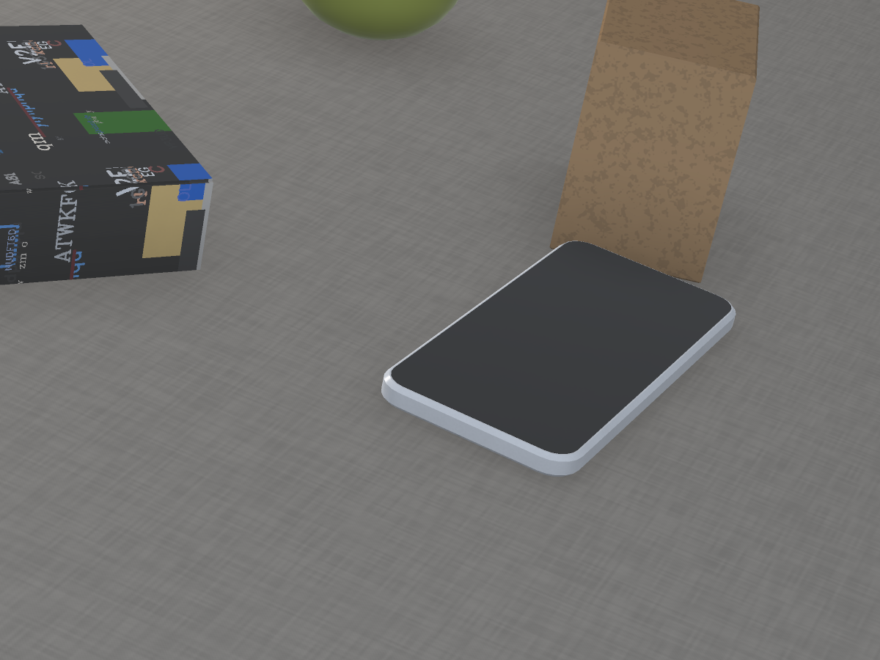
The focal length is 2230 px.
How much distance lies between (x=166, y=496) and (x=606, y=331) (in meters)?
0.186

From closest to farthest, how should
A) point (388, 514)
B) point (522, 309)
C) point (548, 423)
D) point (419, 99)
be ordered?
point (388, 514), point (548, 423), point (522, 309), point (419, 99)

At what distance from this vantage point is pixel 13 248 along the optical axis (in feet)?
2.362

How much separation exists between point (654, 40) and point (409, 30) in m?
0.182

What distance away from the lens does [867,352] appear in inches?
31.41

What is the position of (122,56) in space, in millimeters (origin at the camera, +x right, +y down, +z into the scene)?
(-129, -111, 905)

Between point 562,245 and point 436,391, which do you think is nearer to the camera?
point 436,391

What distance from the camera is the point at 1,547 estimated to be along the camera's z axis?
0.602 meters

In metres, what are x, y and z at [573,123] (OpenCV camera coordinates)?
(0.056, -0.086, 0.931)

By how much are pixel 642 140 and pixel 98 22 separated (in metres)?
0.261

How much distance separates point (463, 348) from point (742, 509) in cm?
10.7

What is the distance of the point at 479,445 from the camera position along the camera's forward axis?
0.692 meters

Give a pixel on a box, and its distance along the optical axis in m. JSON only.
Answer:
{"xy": [660, 130], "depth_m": 0.795}

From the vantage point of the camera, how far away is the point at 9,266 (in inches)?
28.46

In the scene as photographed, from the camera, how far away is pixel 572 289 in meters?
0.780

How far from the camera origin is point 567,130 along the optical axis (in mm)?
923

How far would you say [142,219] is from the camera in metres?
0.738

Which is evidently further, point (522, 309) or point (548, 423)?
point (522, 309)
